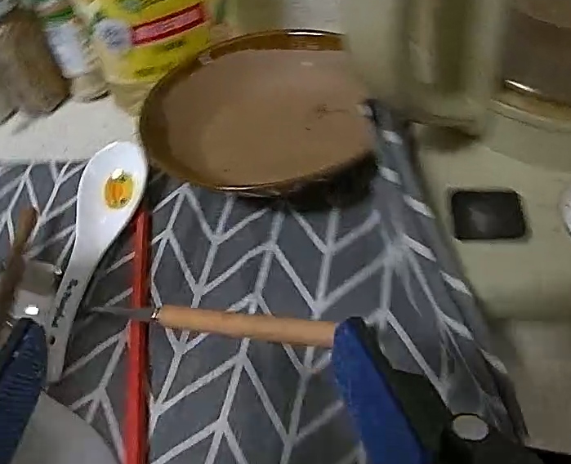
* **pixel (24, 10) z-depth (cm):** 28.6
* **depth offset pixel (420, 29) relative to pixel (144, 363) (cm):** -4.8
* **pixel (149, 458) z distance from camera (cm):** 17.2
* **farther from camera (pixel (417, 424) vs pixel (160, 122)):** pixel (160, 122)
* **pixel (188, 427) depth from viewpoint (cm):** 18.0
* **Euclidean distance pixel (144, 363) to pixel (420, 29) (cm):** 16.5
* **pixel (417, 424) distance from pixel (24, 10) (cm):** 34.0
